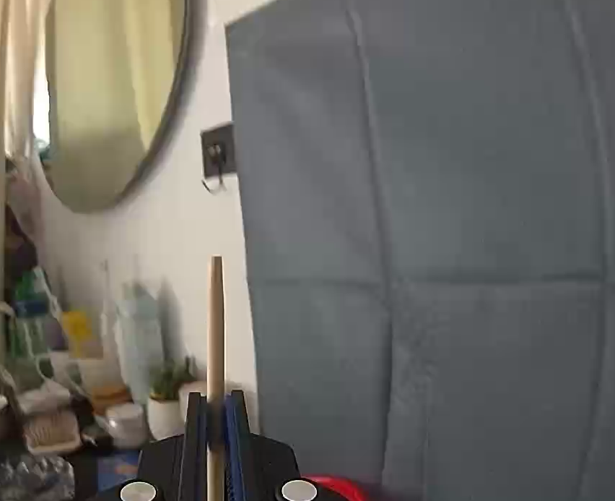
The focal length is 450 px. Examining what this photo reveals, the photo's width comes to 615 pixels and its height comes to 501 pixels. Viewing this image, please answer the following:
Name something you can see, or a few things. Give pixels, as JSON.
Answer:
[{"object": "single chopstick", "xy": [216, 465]}]

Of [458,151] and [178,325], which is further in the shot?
[178,325]

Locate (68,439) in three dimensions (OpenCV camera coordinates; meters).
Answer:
(-0.328, 0.265, 0.518)

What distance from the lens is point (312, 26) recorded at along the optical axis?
1.369 ft

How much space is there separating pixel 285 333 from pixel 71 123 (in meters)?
0.611

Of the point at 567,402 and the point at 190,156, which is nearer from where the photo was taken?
the point at 567,402

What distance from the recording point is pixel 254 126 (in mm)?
479

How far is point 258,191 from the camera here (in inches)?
19.08

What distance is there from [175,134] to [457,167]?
385mm

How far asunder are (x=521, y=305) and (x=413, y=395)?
0.131 m

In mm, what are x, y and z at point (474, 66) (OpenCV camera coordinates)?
(143, -149, 326)

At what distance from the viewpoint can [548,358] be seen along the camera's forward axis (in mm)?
303

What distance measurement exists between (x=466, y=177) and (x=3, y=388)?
2.160ft

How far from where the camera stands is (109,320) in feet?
2.111

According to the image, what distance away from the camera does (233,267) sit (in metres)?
0.524

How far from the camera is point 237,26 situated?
0.480 metres

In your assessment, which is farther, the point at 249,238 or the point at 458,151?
the point at 249,238

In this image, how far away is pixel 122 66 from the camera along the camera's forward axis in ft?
2.032
